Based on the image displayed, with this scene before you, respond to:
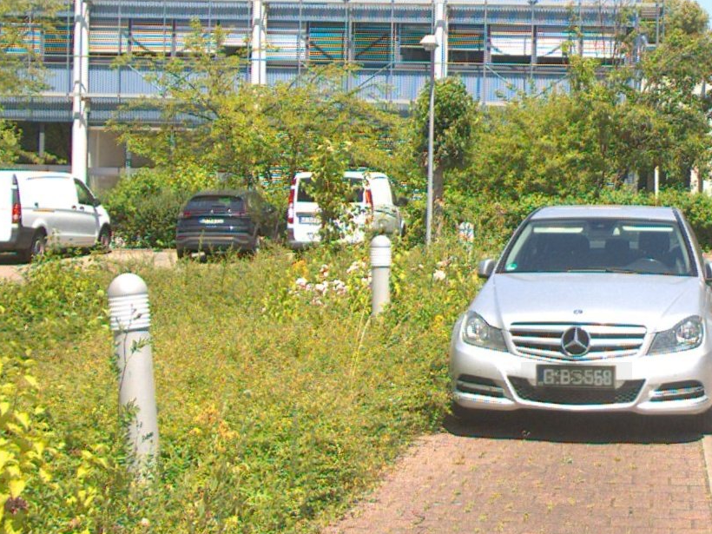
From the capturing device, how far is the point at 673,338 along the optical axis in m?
8.89

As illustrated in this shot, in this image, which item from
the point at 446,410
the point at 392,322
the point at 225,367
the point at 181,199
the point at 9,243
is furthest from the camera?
the point at 181,199

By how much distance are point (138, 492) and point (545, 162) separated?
2965cm

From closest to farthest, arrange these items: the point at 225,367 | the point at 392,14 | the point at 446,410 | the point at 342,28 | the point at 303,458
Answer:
the point at 303,458 → the point at 225,367 → the point at 446,410 → the point at 392,14 → the point at 342,28

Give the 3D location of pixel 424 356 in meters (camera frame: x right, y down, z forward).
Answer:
(0.49, 0.61, 10.05)

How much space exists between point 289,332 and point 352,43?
3721 centimetres

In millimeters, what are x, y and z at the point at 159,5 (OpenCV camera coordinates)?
(-6494, -8297, 47507)

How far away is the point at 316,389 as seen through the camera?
294 inches

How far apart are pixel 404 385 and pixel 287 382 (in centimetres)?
135

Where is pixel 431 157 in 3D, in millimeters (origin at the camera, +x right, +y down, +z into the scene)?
(1598, -2197, 29673)

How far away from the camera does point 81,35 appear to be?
4754 centimetres

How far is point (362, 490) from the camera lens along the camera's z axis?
727cm

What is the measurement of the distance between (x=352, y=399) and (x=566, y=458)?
132 cm

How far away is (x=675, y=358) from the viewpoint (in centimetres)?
863

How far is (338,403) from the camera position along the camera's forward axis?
7693mm

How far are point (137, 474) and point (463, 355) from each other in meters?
4.40

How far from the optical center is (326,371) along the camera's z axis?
8682 millimetres

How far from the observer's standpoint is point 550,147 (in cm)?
3529

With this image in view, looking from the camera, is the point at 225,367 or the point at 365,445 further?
the point at 225,367

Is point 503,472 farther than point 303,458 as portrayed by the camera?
Yes

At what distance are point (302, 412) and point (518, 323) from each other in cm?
216

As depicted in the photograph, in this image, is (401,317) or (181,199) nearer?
(401,317)

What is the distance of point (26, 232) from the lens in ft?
101
